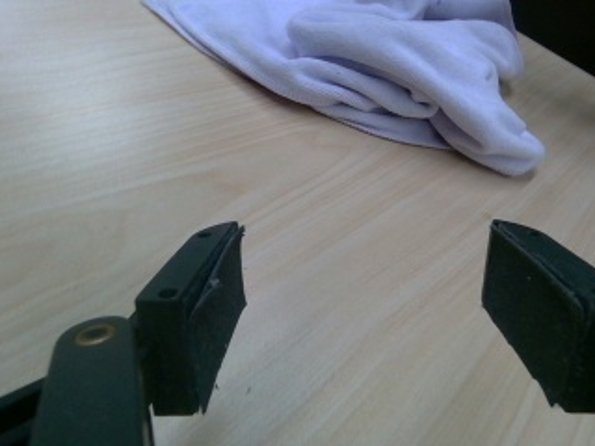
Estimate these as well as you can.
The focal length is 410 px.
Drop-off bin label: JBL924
is the towel @ (396, 64) closer than 20 inches to the camera
Format: JSON

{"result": true}

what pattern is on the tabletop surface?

light wood grain

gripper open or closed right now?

open

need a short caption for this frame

An open black gripper over a wood-grain table with a crumpled pale lavender cloth lying ahead of it.

Distance, the towel @ (396, 64) to the surface at (66, 84) (inches)? Format: JSON

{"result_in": 7.6}

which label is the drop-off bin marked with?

The drop-off bin is labelled JBL924.

